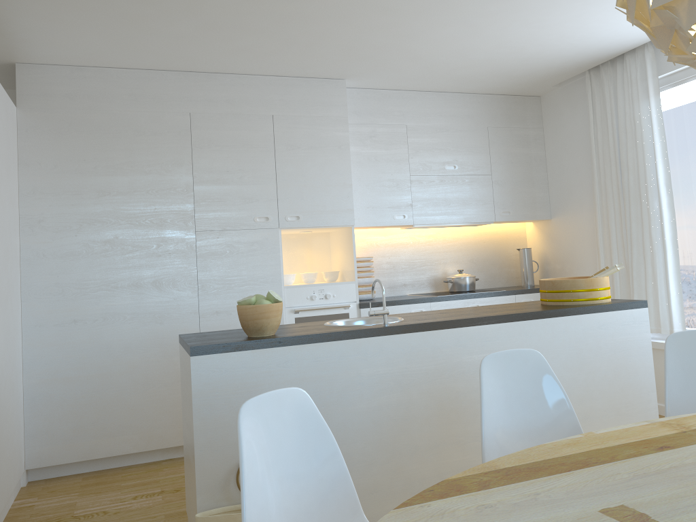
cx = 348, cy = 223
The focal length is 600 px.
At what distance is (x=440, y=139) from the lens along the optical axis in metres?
5.20

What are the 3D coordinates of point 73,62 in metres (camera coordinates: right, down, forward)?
(-1.83, -1.07, 4.00)

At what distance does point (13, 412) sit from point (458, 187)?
3.65 m

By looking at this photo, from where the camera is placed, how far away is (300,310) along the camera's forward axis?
442cm

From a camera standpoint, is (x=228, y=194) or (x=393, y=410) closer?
(x=393, y=410)

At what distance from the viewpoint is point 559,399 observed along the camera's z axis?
211cm

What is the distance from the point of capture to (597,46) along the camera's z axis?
4346 mm

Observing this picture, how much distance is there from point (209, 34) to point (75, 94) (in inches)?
43.1

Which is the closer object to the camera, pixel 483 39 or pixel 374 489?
pixel 374 489

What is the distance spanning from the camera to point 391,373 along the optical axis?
2.71 metres

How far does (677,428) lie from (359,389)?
1.32m

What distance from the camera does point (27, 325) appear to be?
3.82 metres

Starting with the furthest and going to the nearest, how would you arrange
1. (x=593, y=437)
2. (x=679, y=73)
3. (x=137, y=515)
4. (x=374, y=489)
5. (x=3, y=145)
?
(x=679, y=73) > (x=3, y=145) > (x=137, y=515) > (x=374, y=489) > (x=593, y=437)

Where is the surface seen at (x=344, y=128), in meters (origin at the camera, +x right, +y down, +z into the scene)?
(-0.02, -0.73, 4.69)

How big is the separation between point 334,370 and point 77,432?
2205 mm

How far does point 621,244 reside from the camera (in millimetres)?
4648

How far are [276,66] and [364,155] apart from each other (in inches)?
42.0

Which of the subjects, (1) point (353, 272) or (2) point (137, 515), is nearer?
(2) point (137, 515)

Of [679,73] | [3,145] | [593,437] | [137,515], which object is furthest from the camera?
[679,73]

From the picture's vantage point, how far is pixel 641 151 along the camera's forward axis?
4430 mm

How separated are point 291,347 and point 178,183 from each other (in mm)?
2073

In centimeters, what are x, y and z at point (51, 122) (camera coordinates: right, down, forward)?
(-196, -67, 398)

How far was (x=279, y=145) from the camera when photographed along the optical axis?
177 inches
